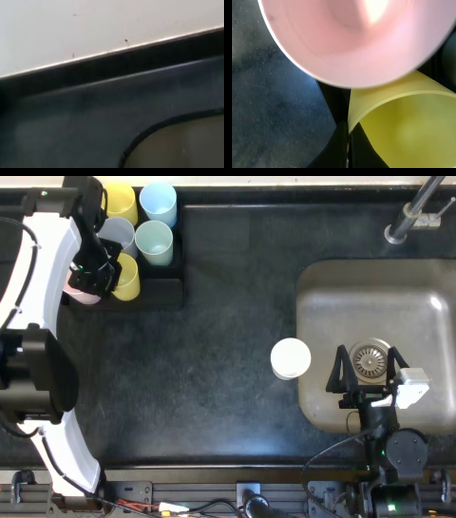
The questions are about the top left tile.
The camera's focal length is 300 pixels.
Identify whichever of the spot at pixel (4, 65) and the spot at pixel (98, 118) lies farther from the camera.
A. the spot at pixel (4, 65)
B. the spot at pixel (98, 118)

A

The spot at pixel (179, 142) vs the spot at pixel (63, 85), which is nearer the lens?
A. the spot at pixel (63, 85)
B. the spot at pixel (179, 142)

B

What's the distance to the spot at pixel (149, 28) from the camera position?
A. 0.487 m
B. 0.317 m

A

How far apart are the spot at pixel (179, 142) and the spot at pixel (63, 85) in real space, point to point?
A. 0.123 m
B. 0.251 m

B

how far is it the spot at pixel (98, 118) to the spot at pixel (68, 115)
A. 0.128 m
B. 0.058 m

B

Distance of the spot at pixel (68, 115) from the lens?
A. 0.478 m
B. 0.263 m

A

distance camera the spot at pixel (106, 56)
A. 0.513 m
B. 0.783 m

A

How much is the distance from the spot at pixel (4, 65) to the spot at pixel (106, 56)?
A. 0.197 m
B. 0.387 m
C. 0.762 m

A

